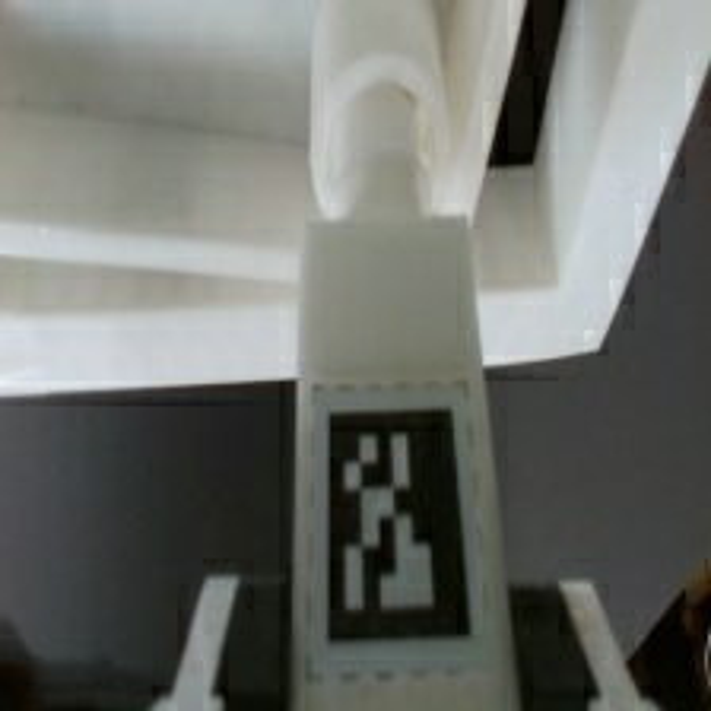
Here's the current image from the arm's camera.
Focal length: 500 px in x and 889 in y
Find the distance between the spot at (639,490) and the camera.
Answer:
10.5 inches
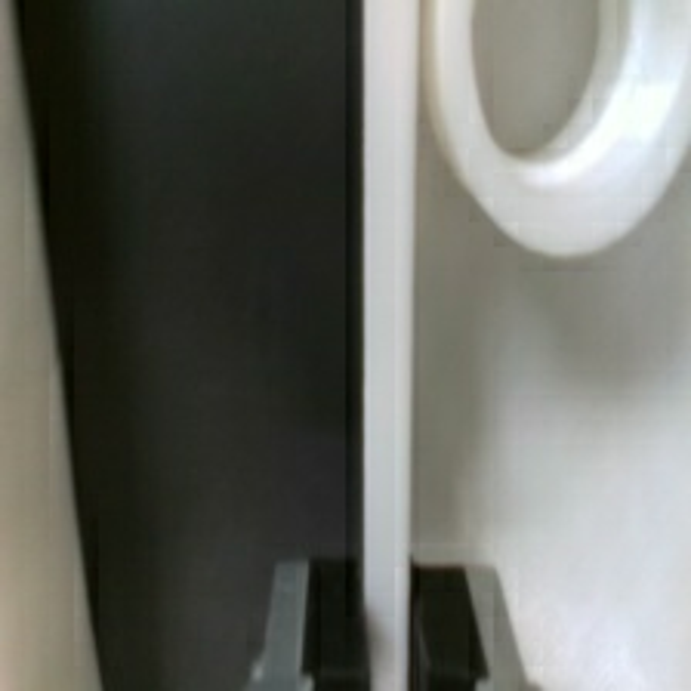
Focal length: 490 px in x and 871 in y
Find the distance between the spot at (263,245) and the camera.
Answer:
4.4 inches
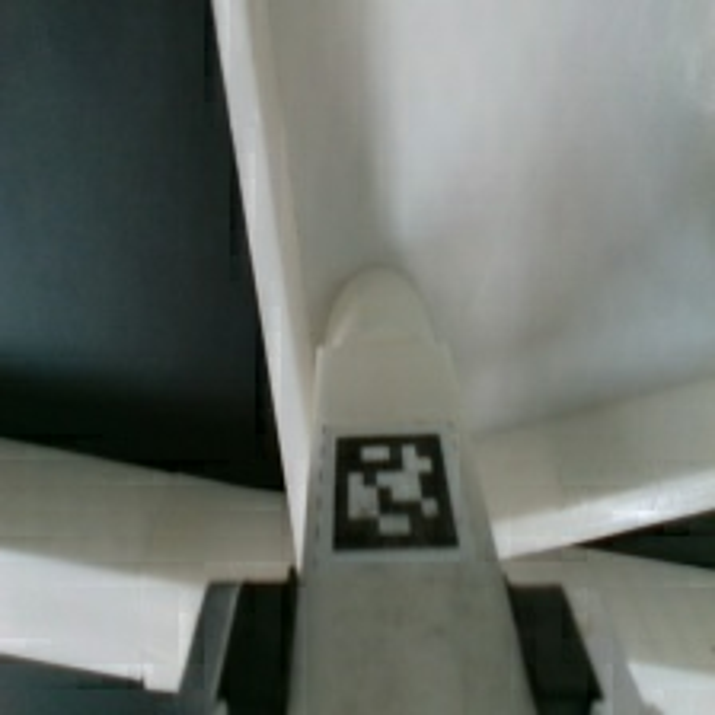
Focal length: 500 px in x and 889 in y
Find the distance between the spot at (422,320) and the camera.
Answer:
5.6 inches
